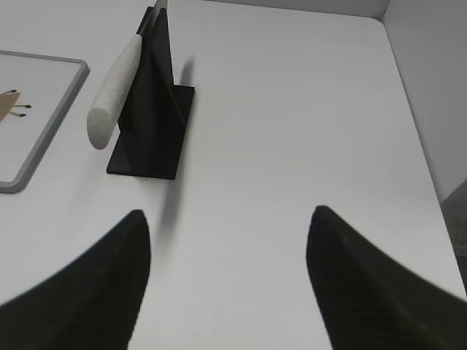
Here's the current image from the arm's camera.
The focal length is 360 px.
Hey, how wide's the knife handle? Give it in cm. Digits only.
2.1

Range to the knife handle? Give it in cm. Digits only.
28.9

